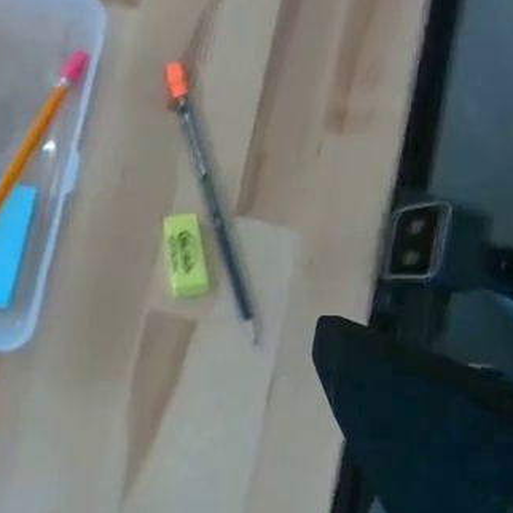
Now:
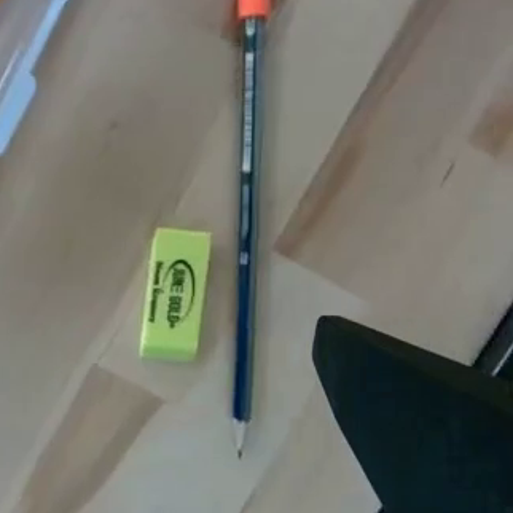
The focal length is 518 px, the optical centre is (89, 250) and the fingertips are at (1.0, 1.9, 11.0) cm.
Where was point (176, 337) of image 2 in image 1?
[193, 277]
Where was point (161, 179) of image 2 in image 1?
[159, 190]
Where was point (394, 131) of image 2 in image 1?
[279, 134]
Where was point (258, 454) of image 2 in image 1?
[269, 341]
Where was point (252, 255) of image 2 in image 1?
[223, 220]
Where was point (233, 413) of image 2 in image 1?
[243, 316]
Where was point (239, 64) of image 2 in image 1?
[182, 120]
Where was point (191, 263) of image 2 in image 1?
[189, 231]
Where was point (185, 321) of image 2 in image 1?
[195, 266]
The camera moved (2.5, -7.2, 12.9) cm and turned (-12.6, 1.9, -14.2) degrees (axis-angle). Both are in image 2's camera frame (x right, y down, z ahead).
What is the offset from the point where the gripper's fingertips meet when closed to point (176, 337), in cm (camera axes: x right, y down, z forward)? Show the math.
Same point in image 1: (193, 277)
Lens distortion: small
Without the rotation = (193, 277) rotated by (12.6, -1.9, 14.2) degrees = (180, 186)
Disparity in y = 186 - 337 = -151 px
Pixels from centre = 186 - 250 = -64 px
Depth = (focal length * move down - pixels from centre * move ahead) / disparity = (518 * (-7.2) - (-64) * 12.9) / (-151) = (-3729.6 - (-825.6)) / (-151) = -2904 / (-151) = 19.2 cm
Right of the camera = (x - centre x) * depth / focal length = (176 - 89) * 19.2 / 518 = 3.2 cm
Down from the camera = (y - centre y) * depth / focal length = (337 - 250) * 19.2 / 518 = 3.2 cm
Offset = (right, down, depth) - fingertips = (3.2, 3.2, 19.2) - (1.0, 1.9, 11.0) = (2.2, 1.3, 8.2) cm
If I closed now, would that point be between the fingertips? no
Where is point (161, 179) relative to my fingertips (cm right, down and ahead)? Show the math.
Same point in image 1: (159, 190)
Lens distortion: small
Without the rotation = (159, 190) rotated by (12.6, -1.9, 14.2) degrees = (172, 90)
Disparity in y = 90 - 179 = -89 px
Pixels from centre = 90 - 250 = -160 px
Depth = (focal length * move down - pixels from centre * move ahead) / disparity = (518 * (-7.2) - (-160) * 12.9) / (-89) = (-3729.6 - (-2064)) / (-89) = -1665.6 / (-89) = 18.7 cm
Right of the camera = (x - centre x) * depth / focal length = (161 - 89) * 18.7 / 518 = 2.6 cm
Down from the camera = (y - centre y) * depth / focal length = (179 - 250) * 18.7 / 518 = -2.6 cm
Offset = (right, down, depth) - fingertips = (2.6, -2.6, 18.7) - (1.0, 1.9, 11.0) = (1.6, -4.5, 7.7) cm
If I closed now, would that point be between the fingertips? no
